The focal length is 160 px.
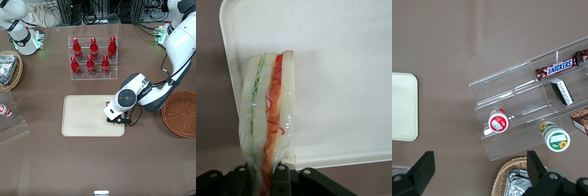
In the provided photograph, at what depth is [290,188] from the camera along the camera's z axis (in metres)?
0.089

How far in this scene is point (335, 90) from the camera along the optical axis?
0.776 feet

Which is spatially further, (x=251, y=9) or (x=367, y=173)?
(x=367, y=173)

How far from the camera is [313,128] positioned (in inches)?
10.13

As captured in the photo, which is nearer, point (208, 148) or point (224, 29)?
point (224, 29)

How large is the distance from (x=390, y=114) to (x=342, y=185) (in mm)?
166

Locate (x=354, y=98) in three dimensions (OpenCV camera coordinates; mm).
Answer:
(92, 2, 245)

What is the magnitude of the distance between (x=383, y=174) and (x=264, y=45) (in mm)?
324

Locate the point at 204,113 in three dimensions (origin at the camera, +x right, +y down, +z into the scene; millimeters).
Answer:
(-134, 23, 230)

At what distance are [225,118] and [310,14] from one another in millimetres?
188

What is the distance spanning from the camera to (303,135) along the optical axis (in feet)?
0.853

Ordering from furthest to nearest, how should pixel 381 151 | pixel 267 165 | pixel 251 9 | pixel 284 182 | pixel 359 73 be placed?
pixel 381 151 → pixel 359 73 → pixel 251 9 → pixel 267 165 → pixel 284 182

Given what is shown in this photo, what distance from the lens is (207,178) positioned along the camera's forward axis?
0.103 meters

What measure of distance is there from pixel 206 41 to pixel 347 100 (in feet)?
0.696

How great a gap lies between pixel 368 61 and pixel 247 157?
0.655 feet

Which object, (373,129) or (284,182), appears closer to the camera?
(284,182)

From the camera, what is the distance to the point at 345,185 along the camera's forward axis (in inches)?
12.46

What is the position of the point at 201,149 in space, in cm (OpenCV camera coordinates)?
(-15.2, 8.4, 25.1)

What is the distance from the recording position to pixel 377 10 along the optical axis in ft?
0.665

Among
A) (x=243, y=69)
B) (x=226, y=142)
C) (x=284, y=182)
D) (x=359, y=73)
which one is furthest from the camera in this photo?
(x=226, y=142)

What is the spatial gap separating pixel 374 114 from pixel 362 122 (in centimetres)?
2.3

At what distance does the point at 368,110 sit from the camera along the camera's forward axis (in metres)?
0.256

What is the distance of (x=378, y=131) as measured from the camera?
0.273 metres
